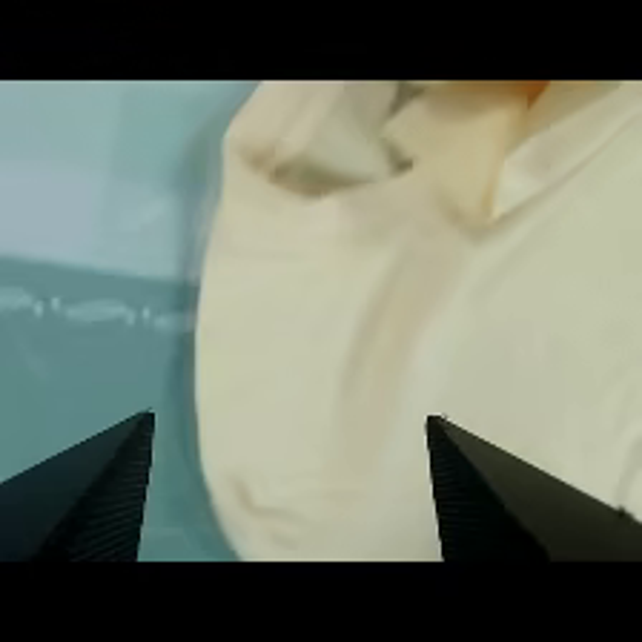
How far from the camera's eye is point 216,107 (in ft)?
0.872

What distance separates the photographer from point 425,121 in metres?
0.301

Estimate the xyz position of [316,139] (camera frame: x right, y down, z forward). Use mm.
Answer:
(7, -80, 286)

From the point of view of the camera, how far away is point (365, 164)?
29.9 centimetres

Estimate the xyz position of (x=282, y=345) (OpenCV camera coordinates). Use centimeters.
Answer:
(-0.8, 0.6, 31.6)

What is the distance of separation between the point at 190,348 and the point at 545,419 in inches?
8.81

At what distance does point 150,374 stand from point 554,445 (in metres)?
0.254

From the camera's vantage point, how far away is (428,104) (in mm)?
298

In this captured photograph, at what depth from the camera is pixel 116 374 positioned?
0.288 meters

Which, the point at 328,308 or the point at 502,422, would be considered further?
the point at 502,422

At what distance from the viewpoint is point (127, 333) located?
0.932 ft

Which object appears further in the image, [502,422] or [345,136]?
[502,422]

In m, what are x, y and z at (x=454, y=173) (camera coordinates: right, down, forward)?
(0.072, -0.074, 0.321)

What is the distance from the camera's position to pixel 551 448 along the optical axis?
0.416 m

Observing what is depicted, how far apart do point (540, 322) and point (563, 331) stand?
1.9 centimetres

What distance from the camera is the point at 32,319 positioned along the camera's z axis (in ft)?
0.874

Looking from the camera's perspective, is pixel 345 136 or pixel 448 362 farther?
pixel 448 362

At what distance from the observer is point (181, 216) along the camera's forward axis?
0.275 m

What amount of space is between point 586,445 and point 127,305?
0.985 feet

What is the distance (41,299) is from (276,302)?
9.9 cm

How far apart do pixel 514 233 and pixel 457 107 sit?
0.249 ft
